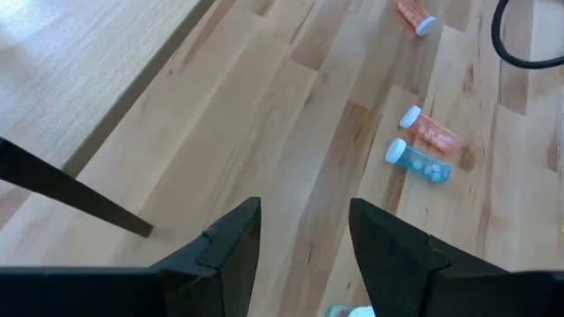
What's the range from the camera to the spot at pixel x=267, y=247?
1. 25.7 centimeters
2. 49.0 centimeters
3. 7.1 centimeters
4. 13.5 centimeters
1.
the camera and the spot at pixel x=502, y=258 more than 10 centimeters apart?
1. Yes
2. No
1.
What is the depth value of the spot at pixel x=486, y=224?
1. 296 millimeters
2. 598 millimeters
1.
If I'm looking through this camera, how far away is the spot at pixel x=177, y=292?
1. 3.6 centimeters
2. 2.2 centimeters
1.
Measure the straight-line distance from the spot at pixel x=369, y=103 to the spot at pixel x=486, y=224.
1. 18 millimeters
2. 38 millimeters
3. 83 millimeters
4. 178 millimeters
4.
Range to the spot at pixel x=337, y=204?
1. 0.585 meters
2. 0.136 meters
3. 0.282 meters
3.
